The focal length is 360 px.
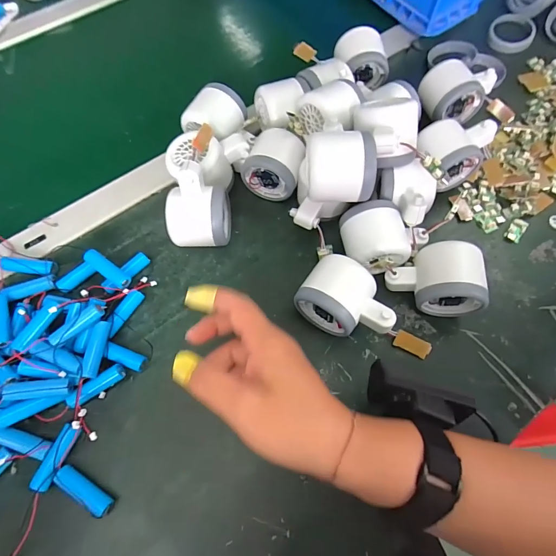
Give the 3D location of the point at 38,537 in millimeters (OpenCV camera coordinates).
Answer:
(-184, 200, 276)

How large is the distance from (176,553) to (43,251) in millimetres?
312

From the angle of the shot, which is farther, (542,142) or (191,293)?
(542,142)

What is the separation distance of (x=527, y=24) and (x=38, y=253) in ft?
2.226

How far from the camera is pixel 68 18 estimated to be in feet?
1.749

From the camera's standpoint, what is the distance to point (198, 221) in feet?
1.104

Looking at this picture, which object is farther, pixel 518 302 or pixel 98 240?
pixel 98 240

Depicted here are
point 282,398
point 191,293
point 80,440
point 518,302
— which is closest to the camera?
point 282,398

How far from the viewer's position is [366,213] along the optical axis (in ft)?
1.078

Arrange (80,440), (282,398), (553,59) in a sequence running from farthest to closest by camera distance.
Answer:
(553,59) → (80,440) → (282,398)

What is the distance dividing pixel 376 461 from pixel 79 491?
234mm

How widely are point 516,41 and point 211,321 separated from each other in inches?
21.79

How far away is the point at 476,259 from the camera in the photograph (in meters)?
0.320

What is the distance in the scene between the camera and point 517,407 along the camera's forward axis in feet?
1.024

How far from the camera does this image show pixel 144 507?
0.290 meters

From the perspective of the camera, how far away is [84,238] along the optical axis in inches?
15.25

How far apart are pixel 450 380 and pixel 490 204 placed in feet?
0.664

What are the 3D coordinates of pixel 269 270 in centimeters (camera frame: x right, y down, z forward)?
(-0.9, -0.8, 37.2)

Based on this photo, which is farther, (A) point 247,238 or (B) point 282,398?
(A) point 247,238

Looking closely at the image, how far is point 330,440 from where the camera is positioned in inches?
8.04

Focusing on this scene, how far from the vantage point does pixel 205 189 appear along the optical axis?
0.335 metres

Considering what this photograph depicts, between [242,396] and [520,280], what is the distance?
30.4cm

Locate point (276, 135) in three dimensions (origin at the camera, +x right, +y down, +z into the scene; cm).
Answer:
(-0.2, -14.7, 36.9)
